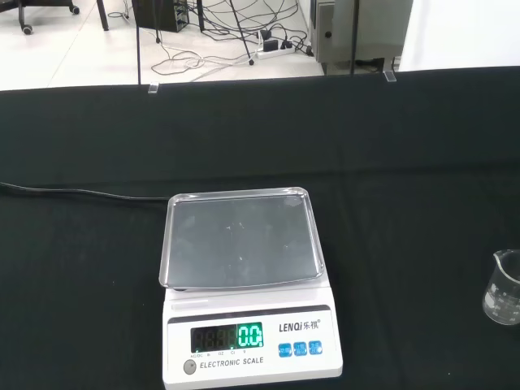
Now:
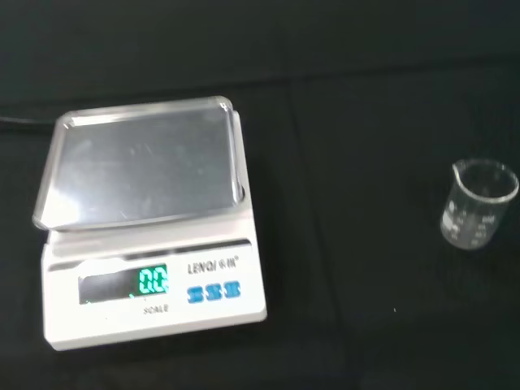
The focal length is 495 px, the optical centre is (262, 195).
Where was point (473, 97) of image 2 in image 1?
[502, 196]
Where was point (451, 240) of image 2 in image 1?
[492, 316]
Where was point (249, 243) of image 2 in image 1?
[328, 309]
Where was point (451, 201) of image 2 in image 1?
[493, 284]
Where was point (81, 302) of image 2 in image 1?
[192, 351]
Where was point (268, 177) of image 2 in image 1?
[333, 254]
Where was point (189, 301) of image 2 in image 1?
[280, 355]
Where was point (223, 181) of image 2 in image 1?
[307, 256]
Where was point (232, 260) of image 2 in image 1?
[315, 322]
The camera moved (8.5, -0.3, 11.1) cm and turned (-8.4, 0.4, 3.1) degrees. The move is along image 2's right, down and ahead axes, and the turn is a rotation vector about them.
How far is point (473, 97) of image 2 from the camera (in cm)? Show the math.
Match in image 1: (502, 196)
Lens distortion: small
Corrected for the turn = (502, 196) rotated by (8.4, -0.4, -3.1) degrees = (498, 110)
Disparity in x = 498 - 473 = 25 px
Pixels from centre = 498 - 262 = 236 px
Depth = (focal length * move right - pixels from centre * move ahead) / disparity = (495 * 8.5 - 236 * 11.1) / 25 = (4207.5 - 2619.6) / 25 = 1587.9 / 25 = 63.5 cm
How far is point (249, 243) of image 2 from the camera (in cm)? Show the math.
Match in image 1: (328, 309)
Lens distortion: small
Corrected for the turn = (328, 309) rotated by (8.4, -0.4, -3.1) degrees = (327, 231)
Disparity in x = 327 - 249 = 78 px
Pixels from centre = 327 - 262 = 65 px
Depth = (focal length * move right - pixels from centre * move ahead) / disparity = (495 * 8.5 - 65 * 11.1) / 78 = (4207.5 - 721.5) / 78 = 3486 / 78 = 44.7 cm
